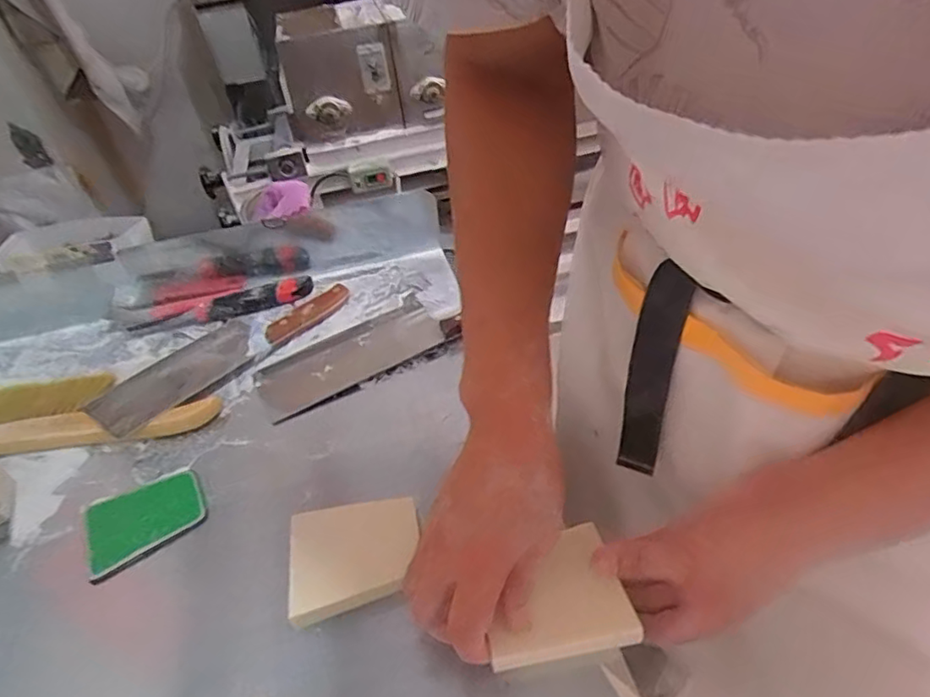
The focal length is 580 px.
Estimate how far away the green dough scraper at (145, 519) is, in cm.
51.3
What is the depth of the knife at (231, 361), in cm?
66.8
